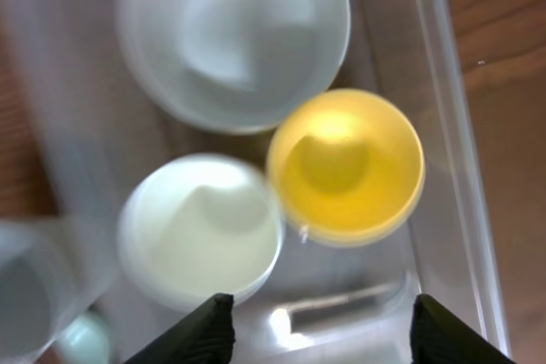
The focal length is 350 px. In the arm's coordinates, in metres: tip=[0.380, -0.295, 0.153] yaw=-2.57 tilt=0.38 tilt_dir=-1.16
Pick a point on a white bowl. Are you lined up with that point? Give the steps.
White bowl: pixel (233, 58)
Going straight down, the gripper lands at: (301, 218)
Gap right in the image ≈ -0.047 m
Gap up in the image ≈ 0.111 m
Image right, in the arm's axes = (cos(yaw), sin(yaw)) = (cos(-2.57), sin(-2.57)) = (-0.841, -0.541)
Image up, in the arm's axes = (-sin(yaw), cos(yaw)) = (0.541, -0.841)
Move = gap right × image right + gap up × image up = -0.047 × (-0.841, -0.541) + 0.111 × (0.541, -0.841) = (0.100, -0.068) m
Target = tip + move = (0.380, -0.295) + (0.100, -0.068) = (0.480, -0.363) m
Distance to move = √(0.100² + (-0.068)²) = 0.121 m
Lined up (within 0.02 m)? 0.121 ≥ 0.02, so no
